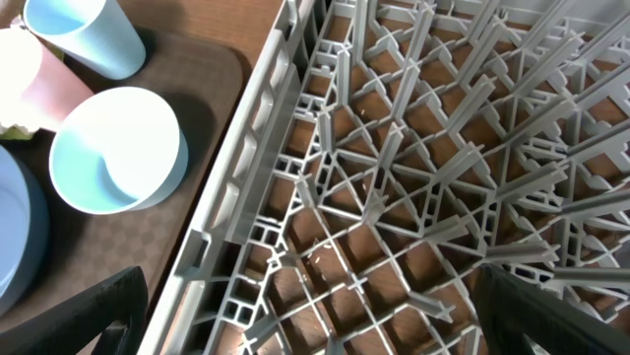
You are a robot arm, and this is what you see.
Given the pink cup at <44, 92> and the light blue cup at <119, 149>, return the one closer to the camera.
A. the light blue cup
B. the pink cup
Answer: B
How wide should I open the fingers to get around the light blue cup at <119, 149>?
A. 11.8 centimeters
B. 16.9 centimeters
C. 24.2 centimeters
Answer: A
